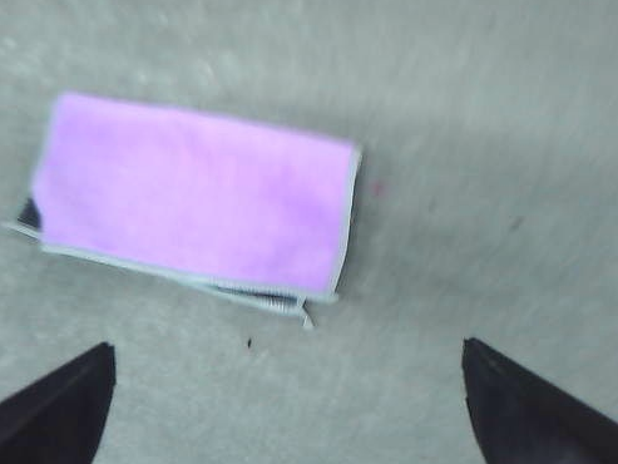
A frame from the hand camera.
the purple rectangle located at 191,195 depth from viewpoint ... 15.4 inches
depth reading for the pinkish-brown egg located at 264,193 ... pinkish-brown egg not visible
